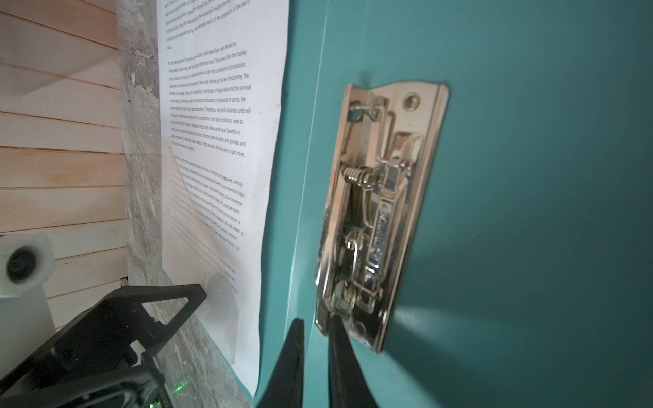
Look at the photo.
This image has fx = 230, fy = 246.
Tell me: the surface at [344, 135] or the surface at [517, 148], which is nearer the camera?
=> The surface at [517, 148].
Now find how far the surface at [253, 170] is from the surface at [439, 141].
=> 0.104 m.
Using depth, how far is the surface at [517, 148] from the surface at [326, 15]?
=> 0.086 m.
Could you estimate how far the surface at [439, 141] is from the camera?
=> 0.073 m.
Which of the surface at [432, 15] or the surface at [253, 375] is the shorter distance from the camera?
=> The surface at [432, 15].
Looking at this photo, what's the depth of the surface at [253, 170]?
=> 0.143 m.
